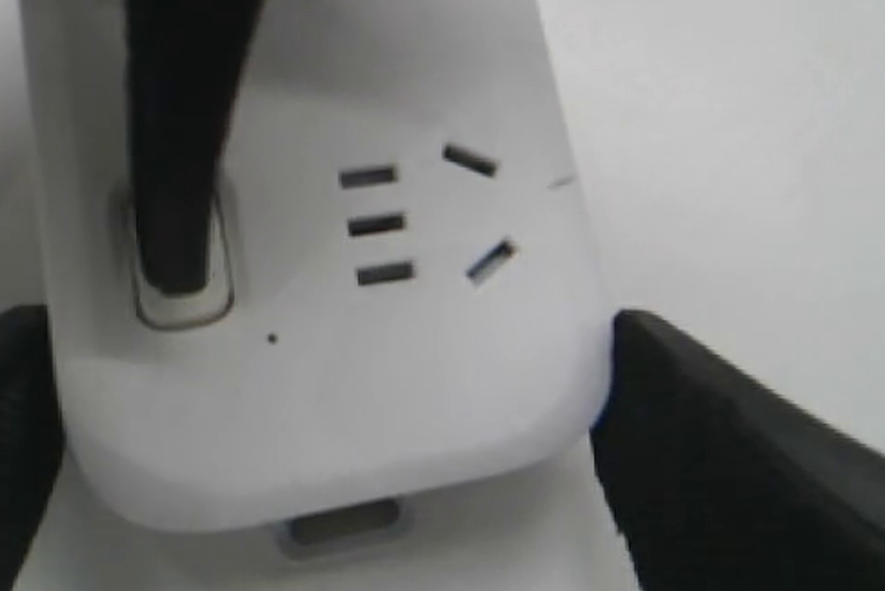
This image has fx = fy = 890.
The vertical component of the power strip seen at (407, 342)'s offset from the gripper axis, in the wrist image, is 1.9 cm up.
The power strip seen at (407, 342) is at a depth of 9.9 cm.
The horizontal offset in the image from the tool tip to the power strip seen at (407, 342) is 0.7 cm right.
